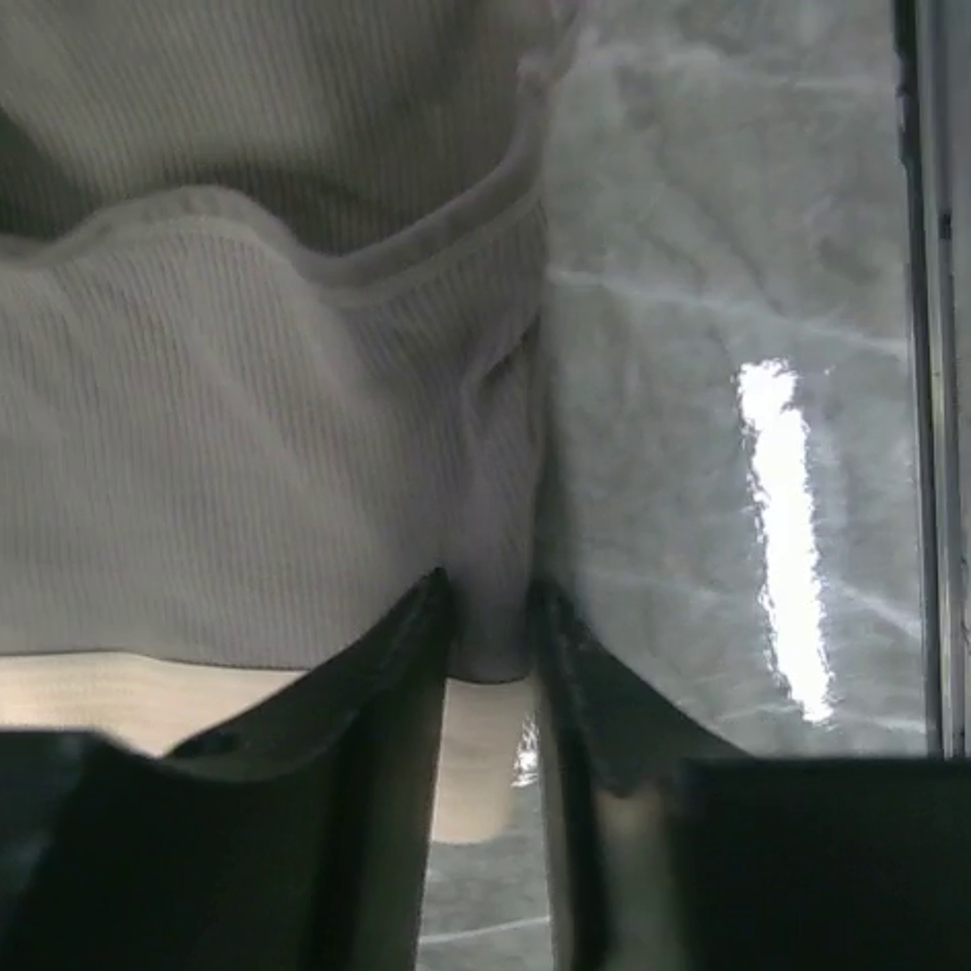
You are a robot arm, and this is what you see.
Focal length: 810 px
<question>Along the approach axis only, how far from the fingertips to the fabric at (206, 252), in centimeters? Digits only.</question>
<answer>3.4</answer>
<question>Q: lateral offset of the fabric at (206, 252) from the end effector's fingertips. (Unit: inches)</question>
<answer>1.8 to the left</answer>
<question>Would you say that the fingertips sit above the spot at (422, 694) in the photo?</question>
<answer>yes</answer>
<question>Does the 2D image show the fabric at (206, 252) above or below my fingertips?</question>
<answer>above</answer>
